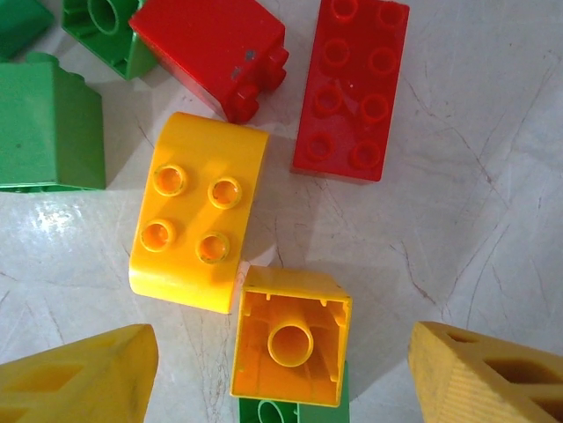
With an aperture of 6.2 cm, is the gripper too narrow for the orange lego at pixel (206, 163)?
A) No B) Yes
A
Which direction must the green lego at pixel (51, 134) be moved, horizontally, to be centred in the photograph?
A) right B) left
A
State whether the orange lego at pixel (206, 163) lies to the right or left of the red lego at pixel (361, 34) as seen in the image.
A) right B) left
B
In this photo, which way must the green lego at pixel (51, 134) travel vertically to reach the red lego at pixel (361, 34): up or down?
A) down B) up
B
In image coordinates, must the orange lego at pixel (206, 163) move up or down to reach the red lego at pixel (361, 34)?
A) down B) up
B
